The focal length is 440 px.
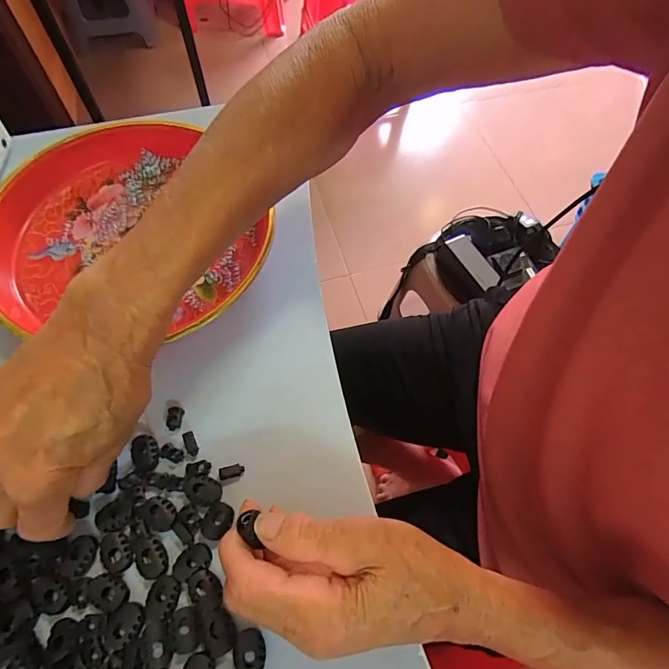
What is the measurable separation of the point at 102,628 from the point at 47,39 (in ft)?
6.205

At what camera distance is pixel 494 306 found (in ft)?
1.605

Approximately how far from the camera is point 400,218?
1.196 metres

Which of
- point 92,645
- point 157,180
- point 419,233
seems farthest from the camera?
point 419,233

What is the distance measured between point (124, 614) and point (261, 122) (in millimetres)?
280

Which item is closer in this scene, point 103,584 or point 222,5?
point 103,584

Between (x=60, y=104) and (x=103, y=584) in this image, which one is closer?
(x=103, y=584)

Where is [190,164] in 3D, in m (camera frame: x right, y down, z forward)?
(-0.079, -0.093, 0.241)

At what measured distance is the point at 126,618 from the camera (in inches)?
9.44

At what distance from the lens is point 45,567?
25.3 centimetres

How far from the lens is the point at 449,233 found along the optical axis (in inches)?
34.71

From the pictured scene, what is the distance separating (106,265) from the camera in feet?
0.727

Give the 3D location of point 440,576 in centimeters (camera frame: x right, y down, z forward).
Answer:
(5.1, 11.7, 21.2)

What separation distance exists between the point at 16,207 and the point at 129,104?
71.28 inches

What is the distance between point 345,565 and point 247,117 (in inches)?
9.30

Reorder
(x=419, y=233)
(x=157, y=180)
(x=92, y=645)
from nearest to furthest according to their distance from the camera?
(x=92, y=645) < (x=157, y=180) < (x=419, y=233)

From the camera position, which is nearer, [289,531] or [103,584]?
[289,531]

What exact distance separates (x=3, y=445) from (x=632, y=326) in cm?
30.2

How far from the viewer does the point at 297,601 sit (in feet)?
0.646

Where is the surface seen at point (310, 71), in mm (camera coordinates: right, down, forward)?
(-14, -146, 244)

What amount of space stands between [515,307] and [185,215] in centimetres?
33.7

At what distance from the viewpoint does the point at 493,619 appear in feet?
0.713

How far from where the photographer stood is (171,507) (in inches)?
10.41
